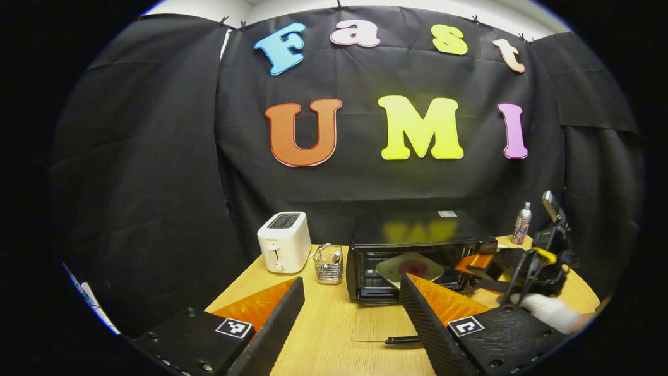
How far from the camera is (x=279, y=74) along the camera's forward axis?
684 mm

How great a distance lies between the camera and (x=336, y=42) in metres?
0.62

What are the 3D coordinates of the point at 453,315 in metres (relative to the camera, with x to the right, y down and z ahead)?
(0.060, 0.075, 0.071)

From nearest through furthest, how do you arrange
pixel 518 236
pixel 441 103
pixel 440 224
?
pixel 440 224, pixel 518 236, pixel 441 103

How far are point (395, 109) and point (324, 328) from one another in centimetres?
76.7

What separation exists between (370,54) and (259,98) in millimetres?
483

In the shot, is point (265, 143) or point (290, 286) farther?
point (265, 143)

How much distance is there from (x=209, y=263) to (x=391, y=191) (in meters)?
0.77

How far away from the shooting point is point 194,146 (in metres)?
0.58

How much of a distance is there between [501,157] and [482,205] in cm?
24.3

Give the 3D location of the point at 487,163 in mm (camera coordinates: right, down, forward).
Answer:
(587, -116, 611)

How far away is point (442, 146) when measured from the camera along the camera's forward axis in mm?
640

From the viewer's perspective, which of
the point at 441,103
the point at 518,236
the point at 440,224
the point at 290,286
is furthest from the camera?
the point at 441,103

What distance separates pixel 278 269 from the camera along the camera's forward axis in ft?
1.70

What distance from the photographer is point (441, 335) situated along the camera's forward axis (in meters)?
0.06

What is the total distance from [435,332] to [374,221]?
409 mm

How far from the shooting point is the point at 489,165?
2.003 ft

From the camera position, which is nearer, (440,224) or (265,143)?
(440,224)

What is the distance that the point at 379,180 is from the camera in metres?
0.70

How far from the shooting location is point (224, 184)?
749 mm

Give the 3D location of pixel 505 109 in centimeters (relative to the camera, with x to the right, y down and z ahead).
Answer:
(69.4, -38.5, 54.5)

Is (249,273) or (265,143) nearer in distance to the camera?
(249,273)

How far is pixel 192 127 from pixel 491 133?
44.28 inches
